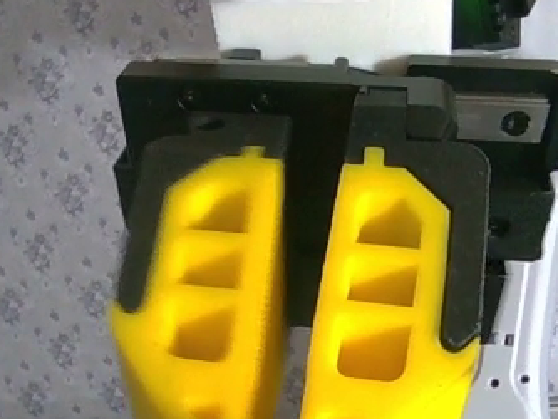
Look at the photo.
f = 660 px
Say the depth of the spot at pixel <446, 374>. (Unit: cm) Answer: It's roughly 9.7 centimetres from the lens.
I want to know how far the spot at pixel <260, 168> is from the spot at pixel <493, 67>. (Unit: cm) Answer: roughly 5.8 centimetres
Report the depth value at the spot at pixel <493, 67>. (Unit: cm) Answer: 14.3 centimetres, roughly.
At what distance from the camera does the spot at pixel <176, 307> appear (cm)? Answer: Its depth is about 10.6 centimetres.
